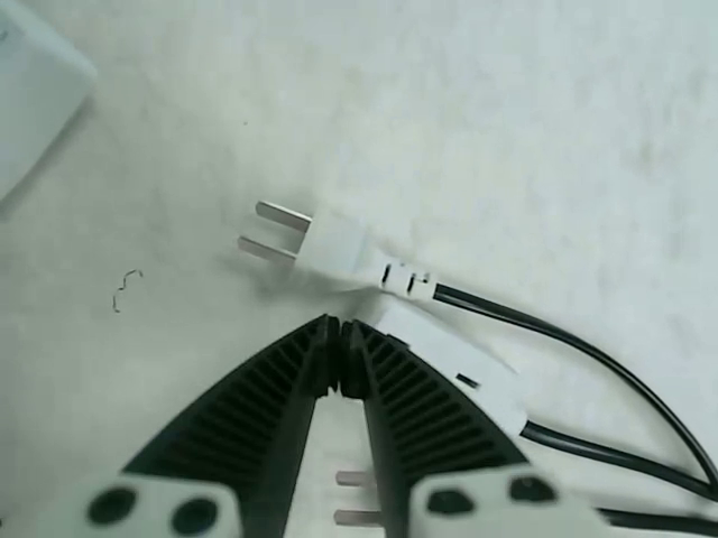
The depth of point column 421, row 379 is 10.6 cm.
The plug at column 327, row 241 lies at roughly 13.7 cm from the camera.
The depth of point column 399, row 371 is 10.9 cm.
